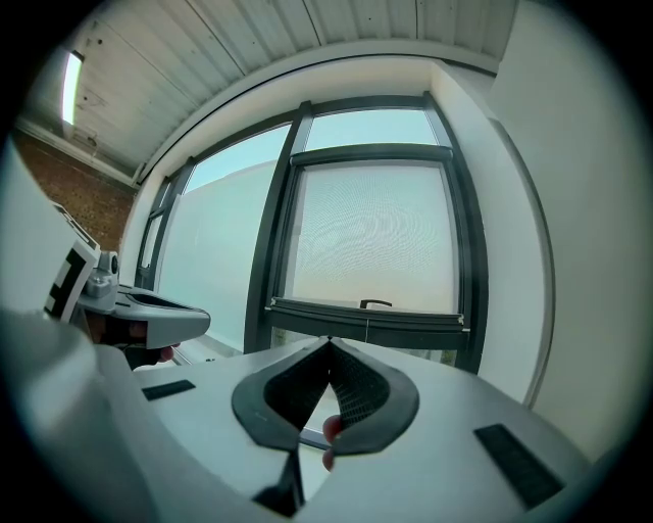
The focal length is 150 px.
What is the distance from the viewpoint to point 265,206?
2.335 feet

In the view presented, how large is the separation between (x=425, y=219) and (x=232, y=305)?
3.655 feet

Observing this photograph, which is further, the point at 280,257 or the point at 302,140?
the point at 302,140

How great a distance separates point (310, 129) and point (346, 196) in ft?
2.345

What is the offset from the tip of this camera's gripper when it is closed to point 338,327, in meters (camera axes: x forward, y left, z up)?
(0.457, -0.039, -0.196)

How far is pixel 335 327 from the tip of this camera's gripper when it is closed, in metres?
0.501

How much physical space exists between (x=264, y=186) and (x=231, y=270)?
1.837 ft

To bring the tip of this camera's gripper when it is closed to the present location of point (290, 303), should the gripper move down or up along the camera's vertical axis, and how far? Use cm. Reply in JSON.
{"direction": "down", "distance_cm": 12.4}

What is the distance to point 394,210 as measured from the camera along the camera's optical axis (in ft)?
2.184

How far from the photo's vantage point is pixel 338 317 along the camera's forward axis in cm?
57.3

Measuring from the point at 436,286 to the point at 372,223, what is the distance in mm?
388

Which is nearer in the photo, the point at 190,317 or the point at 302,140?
the point at 190,317

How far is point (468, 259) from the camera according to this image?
46.6cm

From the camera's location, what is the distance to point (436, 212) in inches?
24.13

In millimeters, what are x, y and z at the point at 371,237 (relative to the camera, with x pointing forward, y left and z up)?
(668, -187, 111)

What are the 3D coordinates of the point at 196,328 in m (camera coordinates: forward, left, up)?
(0.101, 0.113, -0.056)

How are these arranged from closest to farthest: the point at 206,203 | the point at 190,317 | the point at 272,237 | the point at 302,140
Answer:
1. the point at 190,317
2. the point at 272,237
3. the point at 302,140
4. the point at 206,203

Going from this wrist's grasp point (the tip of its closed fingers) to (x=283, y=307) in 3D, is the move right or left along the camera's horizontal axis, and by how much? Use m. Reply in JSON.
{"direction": "left", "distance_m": 0.194}

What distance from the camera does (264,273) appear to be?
649 millimetres

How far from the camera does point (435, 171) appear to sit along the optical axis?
2.123ft

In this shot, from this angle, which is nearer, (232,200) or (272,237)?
(272,237)

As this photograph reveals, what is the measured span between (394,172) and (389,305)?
26.15 inches

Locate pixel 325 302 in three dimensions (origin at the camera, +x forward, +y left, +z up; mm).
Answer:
(662, 17, -178)

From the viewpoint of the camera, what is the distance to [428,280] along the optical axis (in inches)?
22.56

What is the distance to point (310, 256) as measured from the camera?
2.370ft

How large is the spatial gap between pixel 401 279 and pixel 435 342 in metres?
0.279

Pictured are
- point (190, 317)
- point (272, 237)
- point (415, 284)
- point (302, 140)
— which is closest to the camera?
point (190, 317)
